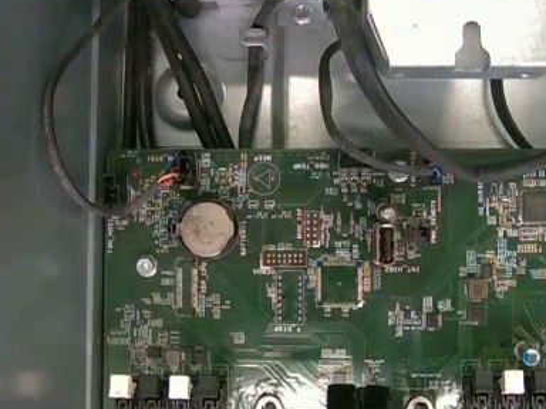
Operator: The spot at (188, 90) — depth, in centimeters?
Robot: 22.5 centimeters or so.
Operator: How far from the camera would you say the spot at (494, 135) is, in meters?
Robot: Approximately 0.217 meters.
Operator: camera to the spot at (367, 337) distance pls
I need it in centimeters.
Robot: 20.8 centimeters from the camera.
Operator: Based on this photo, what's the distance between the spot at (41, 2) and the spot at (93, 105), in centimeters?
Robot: roughly 4.4 centimeters
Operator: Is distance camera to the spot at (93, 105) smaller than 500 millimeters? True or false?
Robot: true
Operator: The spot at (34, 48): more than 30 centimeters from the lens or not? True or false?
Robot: false
